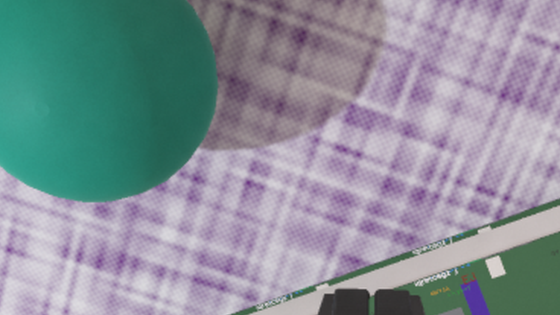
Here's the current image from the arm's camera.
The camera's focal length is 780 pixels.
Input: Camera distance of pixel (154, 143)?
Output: Approximately 0.198 m.
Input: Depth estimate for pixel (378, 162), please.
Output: Approximately 0.250 m.
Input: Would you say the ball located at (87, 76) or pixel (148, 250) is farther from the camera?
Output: Pixel (148, 250).
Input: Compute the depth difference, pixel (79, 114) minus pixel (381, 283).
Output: Approximately -0.061 m.
